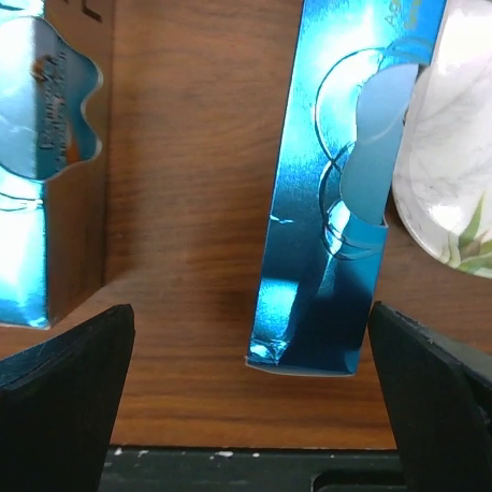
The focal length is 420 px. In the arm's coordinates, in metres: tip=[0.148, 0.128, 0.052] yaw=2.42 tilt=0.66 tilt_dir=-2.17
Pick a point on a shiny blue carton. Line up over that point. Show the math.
Shiny blue carton: at (364, 51)
Going straight down, the gripper lands at: (250, 315)
Gap right in the picture ~ 0.033 m
Gap up in the picture ~ 0.084 m
Picture right, in the arm's axes = (cos(yaw), sin(yaw)) = (cos(2.42), sin(2.42)) = (-0.751, 0.661)
Picture up, in the arm's axes = (-sin(yaw), cos(yaw)) = (-0.661, -0.751)
Move = gap right * picture right + gap up * picture up = 0.033 * (-0.751, 0.661) + 0.084 * (-0.661, -0.751) = (-0.080, -0.041) m
Goal = tip + move = (0.148, 0.128) + (-0.080, -0.041) = (0.068, 0.087) m
Length of the move = sqrt((-0.080)**2 + (-0.041)**2) = 0.090 m
Lined up before the move (within 0.02 m)? 0.090 >= 0.02, so no
